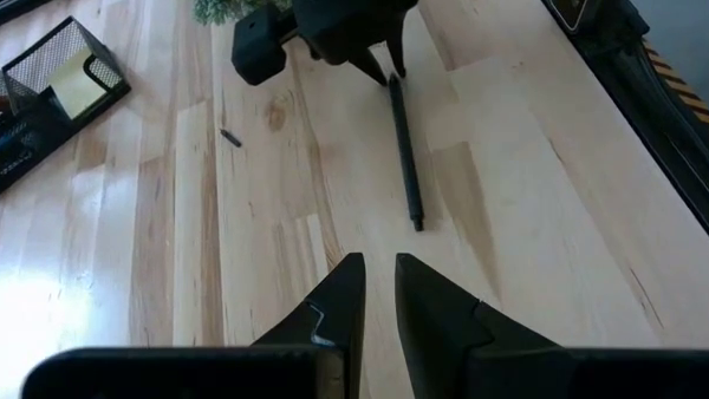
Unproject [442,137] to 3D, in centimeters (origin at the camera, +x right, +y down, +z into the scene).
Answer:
(6.7, -4.7, 29.5)

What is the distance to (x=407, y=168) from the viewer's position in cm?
28.7

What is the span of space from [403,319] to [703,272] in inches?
8.55

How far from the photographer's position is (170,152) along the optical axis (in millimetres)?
376

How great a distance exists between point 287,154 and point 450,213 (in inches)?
5.87

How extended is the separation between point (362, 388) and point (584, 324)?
136 mm

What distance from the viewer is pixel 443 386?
0.224 feet

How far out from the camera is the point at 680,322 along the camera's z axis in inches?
8.05

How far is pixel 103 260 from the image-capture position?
34.1 cm

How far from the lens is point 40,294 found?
13.55 inches

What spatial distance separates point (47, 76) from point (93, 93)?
0.296 feet

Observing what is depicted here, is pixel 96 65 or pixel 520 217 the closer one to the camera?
pixel 520 217

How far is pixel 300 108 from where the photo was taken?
0.350 meters

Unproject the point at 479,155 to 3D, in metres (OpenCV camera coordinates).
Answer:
(0.091, -0.032, 0.280)

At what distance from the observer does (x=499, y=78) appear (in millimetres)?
303

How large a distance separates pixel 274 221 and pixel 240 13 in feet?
0.643

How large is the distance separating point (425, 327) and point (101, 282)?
0.351 meters

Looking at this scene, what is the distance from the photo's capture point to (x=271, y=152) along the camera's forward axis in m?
0.338

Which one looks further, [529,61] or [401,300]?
[529,61]

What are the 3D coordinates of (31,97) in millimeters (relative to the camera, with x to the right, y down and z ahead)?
(-384, -121, 448)

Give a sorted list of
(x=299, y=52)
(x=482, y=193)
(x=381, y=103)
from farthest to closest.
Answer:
(x=299, y=52)
(x=381, y=103)
(x=482, y=193)

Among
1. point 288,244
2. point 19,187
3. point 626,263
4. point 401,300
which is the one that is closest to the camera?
point 401,300

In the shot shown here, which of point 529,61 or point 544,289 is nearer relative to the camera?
point 544,289
